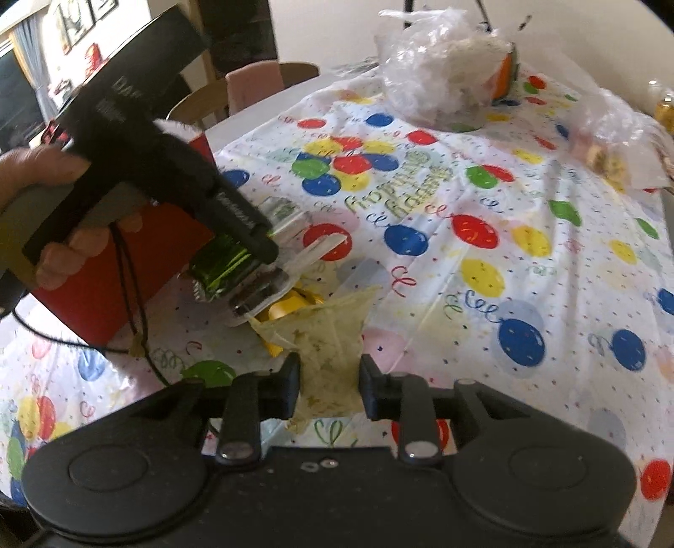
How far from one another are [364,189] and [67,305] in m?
0.32

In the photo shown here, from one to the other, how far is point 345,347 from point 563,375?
0.18 m

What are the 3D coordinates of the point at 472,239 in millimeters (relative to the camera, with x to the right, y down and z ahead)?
(134, -44, 274)

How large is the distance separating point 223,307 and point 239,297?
0.03 metres

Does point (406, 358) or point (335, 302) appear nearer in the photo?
point (335, 302)

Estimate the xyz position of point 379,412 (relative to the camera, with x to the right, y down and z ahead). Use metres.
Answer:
(0.016, 0.041, 0.095)

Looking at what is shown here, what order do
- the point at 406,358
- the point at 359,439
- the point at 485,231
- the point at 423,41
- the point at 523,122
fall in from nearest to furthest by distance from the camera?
1. the point at 359,439
2. the point at 406,358
3. the point at 485,231
4. the point at 423,41
5. the point at 523,122

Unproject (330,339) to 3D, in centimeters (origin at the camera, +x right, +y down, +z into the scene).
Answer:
(0.0, 2.3, 13.5)

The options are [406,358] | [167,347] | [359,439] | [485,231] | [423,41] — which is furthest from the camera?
[423,41]

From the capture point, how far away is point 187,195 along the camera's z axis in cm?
14.2

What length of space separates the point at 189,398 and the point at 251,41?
3557mm

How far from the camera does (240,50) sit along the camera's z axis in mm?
2461

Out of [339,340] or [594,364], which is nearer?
[339,340]

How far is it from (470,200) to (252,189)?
248 mm

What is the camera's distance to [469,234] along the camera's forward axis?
0.28 metres

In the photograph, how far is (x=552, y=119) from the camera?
1.415ft

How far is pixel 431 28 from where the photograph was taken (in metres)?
0.34

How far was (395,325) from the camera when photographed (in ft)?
0.75

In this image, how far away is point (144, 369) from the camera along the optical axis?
0.22 metres

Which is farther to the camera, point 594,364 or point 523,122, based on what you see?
point 523,122

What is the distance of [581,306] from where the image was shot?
8.53 inches

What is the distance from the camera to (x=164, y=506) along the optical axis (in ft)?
0.12

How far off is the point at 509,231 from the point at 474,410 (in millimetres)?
265
